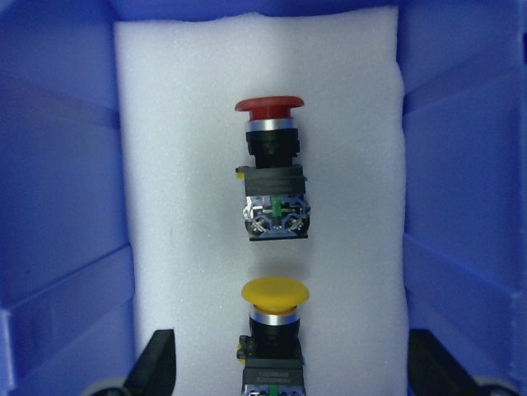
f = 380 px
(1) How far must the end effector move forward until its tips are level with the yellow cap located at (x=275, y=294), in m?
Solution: 0.051 metres
